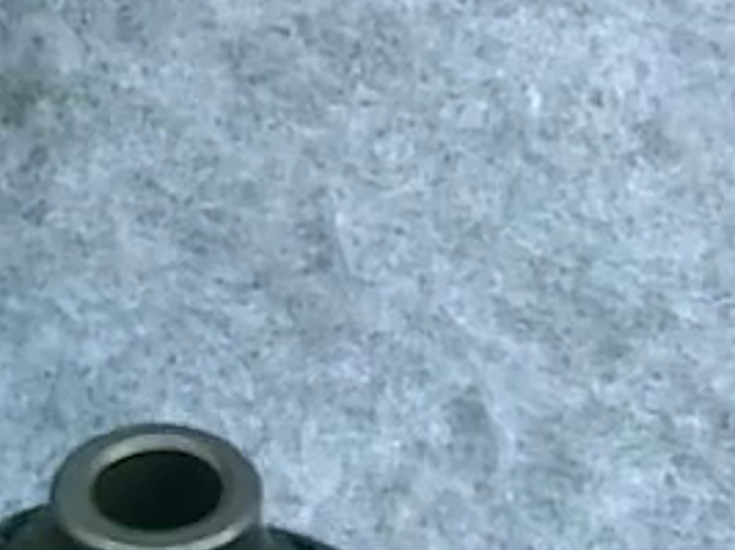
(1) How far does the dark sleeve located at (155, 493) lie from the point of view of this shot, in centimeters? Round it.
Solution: 11
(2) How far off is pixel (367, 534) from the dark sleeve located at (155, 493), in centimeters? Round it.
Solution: 5
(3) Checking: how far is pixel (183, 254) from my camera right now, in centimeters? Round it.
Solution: 16
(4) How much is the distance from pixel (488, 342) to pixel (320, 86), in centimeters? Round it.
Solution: 4
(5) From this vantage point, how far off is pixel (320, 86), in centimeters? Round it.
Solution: 16
